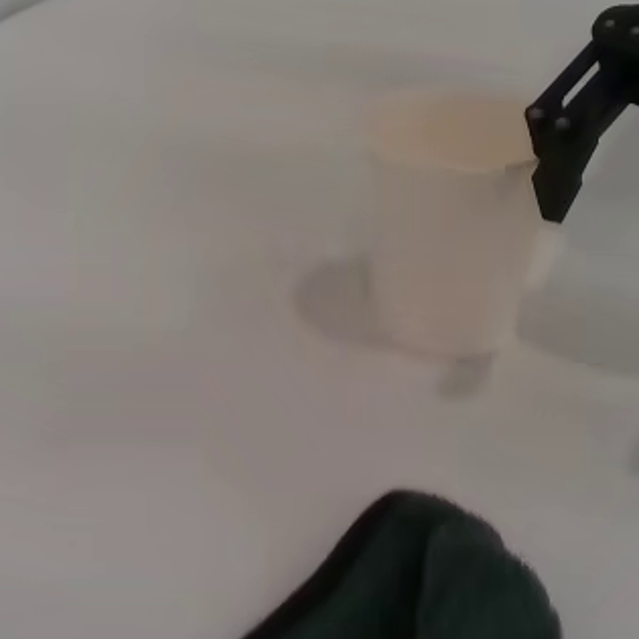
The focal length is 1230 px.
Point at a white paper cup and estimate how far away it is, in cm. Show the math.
Position in the image: (459, 232)
Edge pixels: (462, 93), (466, 355)
Size in the image = √((466 − 462)² + (355 − 93)²) = 262 px
Actual size ≈ 9.4 cm
Depth = focal length × actual size ÷ size in the image = 1230 × 9.4 ÷ 262 = 44.1 cm
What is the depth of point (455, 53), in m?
0.713
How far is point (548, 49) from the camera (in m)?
0.722
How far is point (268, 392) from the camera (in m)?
0.420
